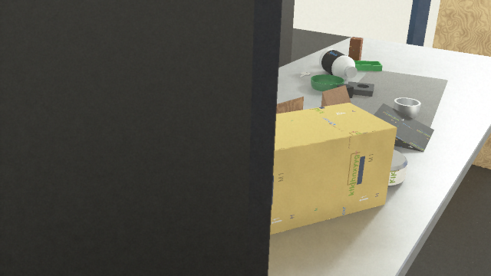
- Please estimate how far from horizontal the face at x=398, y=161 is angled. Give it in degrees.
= 2
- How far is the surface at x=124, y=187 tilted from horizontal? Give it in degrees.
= 90
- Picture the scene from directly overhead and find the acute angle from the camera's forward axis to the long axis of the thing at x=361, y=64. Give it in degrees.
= 88
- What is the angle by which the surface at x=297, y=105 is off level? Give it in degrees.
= 90
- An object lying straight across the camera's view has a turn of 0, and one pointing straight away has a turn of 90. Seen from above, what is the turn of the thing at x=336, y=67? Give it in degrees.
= 72
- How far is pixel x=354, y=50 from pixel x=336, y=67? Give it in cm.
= 17.5
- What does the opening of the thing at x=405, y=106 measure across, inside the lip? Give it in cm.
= 4.5
